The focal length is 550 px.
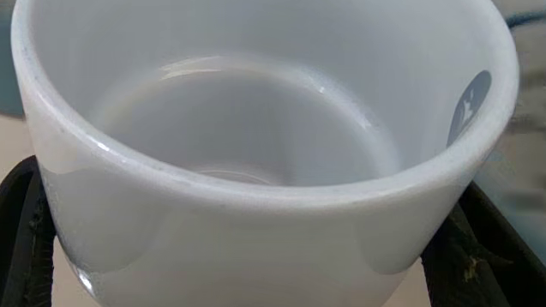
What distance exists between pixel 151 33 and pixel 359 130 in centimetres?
5.3

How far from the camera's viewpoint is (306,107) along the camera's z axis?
140 mm

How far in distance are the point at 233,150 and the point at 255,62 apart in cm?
2.2

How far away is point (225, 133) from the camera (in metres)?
0.140

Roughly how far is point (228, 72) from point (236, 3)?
17 mm

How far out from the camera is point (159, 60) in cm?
13.3

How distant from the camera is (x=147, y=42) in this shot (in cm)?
12.9

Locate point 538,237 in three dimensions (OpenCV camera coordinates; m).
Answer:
(0.083, 0.027, 0.188)

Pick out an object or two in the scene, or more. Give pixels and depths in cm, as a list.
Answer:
- small white cup (255,143): 14.1 cm

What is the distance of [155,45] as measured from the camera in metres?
0.131

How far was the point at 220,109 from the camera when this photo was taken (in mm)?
139

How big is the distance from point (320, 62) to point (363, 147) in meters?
0.023

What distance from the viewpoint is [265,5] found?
0.133m

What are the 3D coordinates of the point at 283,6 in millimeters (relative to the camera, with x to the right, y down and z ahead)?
(2, -34, 133)

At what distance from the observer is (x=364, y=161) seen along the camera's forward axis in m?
0.131
